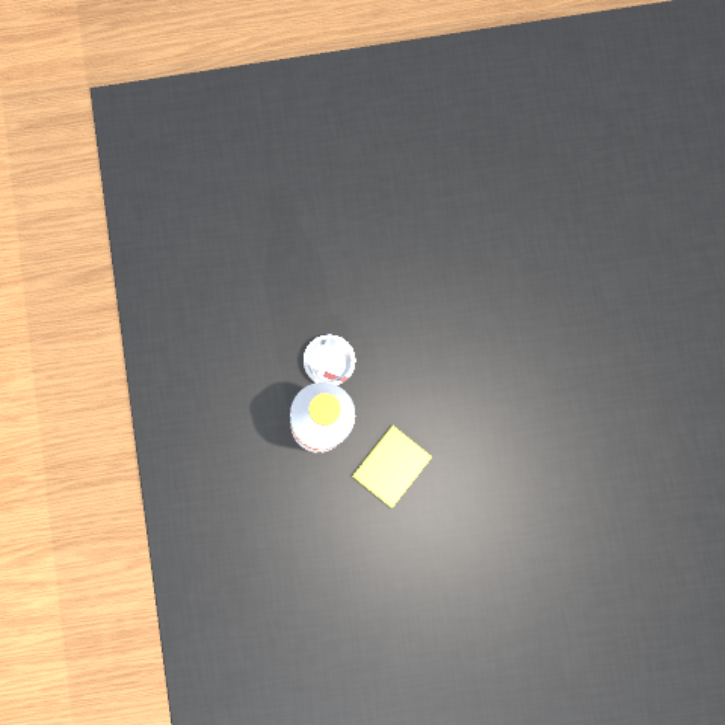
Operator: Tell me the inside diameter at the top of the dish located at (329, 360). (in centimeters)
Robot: 5 cm
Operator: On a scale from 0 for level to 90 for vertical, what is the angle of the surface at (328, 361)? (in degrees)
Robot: 0°
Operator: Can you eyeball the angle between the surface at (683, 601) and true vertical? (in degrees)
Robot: 90°
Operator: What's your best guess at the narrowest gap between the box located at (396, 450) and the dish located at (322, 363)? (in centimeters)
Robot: 7 cm
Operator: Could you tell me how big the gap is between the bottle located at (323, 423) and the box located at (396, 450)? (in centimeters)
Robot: 3 cm
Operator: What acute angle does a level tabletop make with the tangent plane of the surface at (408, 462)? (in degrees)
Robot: 0°
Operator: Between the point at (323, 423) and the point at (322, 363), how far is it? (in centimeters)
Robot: 21 cm
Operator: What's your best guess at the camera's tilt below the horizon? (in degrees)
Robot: 81°
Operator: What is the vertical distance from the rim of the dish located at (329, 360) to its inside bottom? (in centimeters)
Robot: 2 cm
